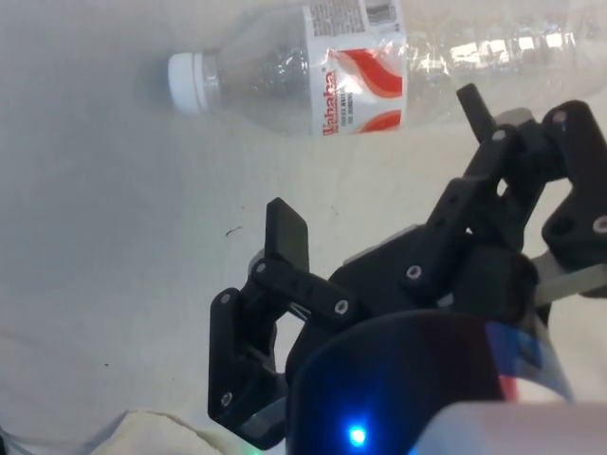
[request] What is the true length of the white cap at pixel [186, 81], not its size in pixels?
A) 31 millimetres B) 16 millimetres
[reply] A) 31 millimetres
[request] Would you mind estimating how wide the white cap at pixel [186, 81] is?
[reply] 17 millimetres.
